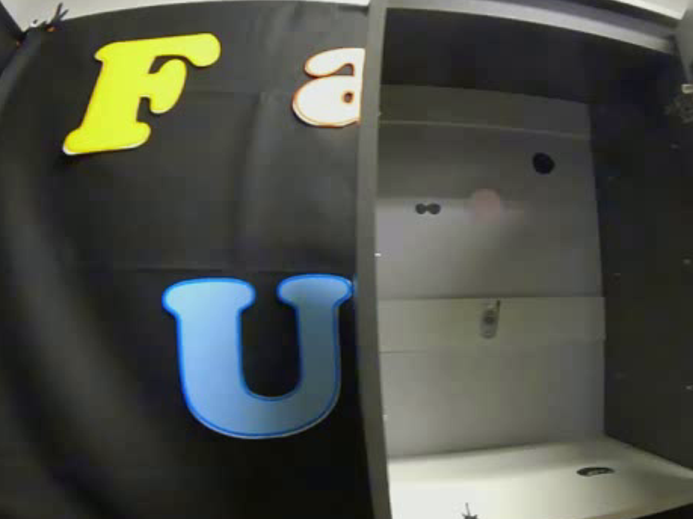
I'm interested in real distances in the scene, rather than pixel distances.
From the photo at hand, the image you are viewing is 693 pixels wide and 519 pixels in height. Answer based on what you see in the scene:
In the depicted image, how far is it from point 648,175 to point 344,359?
22.60 inches

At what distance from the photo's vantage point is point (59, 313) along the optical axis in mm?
776

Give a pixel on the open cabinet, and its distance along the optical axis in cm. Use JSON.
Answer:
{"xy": [659, 290], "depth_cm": 50.3}

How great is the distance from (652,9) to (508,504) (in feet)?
2.226

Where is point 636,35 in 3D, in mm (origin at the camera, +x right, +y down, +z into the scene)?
(311, -325, 446)

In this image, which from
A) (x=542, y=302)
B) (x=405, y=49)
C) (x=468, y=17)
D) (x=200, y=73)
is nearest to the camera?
(x=468, y=17)

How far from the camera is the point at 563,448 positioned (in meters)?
0.561

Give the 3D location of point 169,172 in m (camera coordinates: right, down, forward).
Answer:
(-0.334, -0.190, 0.853)

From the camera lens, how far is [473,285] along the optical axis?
2.155 feet

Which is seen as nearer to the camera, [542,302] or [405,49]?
[405,49]

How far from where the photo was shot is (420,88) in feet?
2.370

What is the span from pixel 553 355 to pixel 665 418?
7.95 inches

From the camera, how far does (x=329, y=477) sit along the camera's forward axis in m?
0.759

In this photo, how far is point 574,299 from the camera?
64.6 centimetres

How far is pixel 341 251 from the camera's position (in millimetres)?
846

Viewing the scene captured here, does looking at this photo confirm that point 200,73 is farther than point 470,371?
Yes

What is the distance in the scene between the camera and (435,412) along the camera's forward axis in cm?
62.4

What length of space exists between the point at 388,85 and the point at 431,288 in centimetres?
36.9
